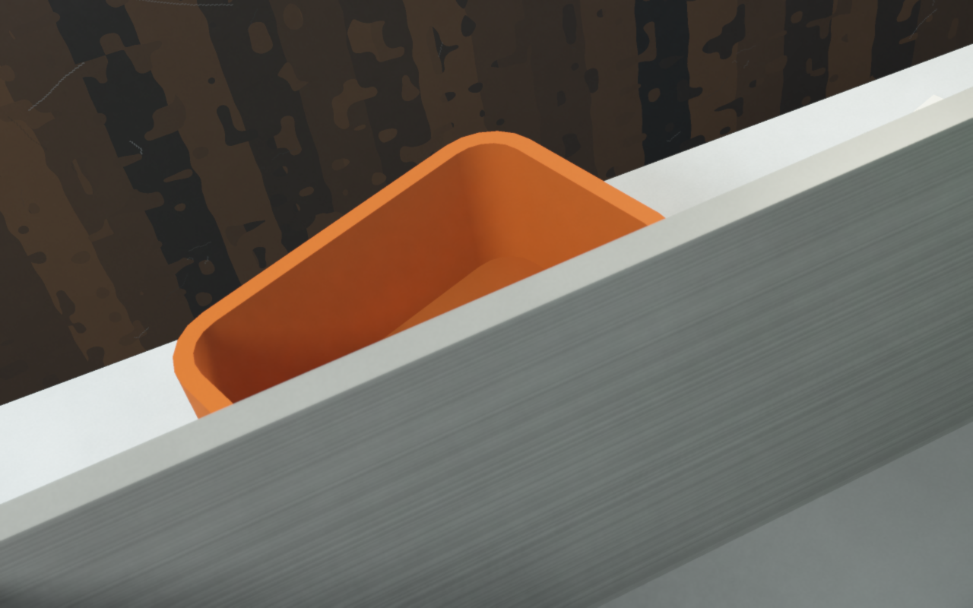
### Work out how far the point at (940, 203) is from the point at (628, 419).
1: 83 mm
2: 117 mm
1: 83 mm

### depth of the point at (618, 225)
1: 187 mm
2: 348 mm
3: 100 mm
2: 348 mm

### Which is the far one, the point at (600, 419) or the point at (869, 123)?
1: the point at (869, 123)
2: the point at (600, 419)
1: the point at (869, 123)

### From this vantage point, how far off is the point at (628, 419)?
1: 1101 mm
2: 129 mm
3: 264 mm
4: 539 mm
3: 264 mm

